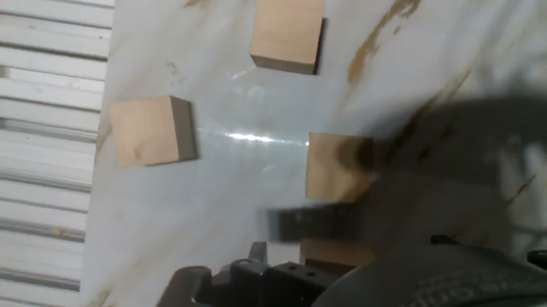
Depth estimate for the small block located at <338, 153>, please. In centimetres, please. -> The camera is 29.1 centimetres from the small block located at <338, 153>.
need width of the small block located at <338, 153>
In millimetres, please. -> Something like 47 millimetres.
